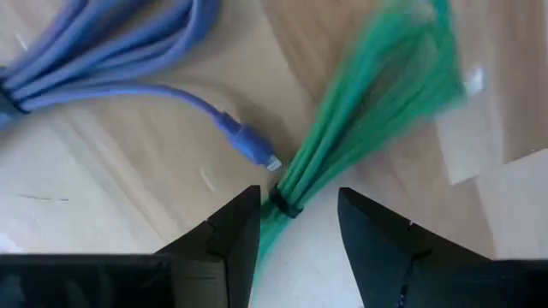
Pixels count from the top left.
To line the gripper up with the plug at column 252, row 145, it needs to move 0.019 metres left.
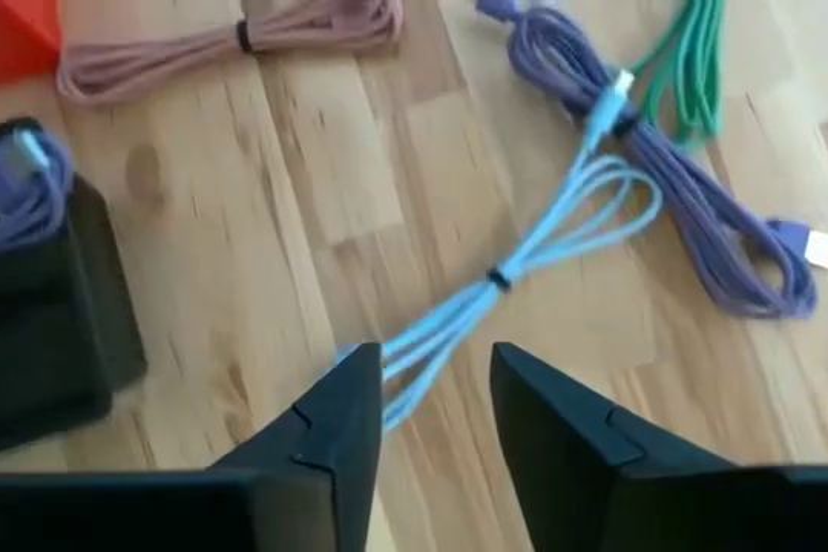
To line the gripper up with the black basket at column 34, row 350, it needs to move 0.177 metres left.
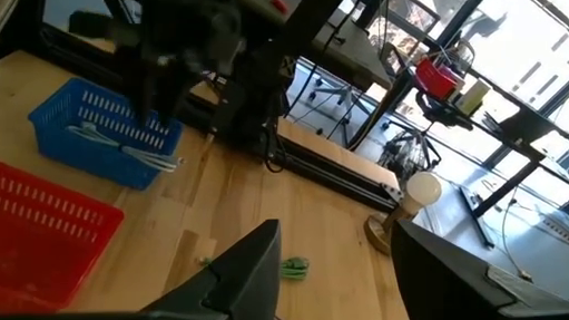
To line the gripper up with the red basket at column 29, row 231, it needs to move 0.292 metres left.
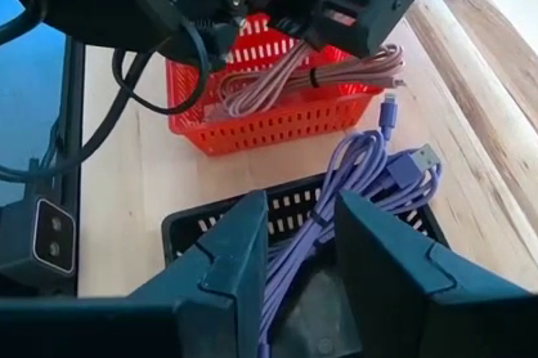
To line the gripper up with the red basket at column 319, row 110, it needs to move 0.027 metres right.
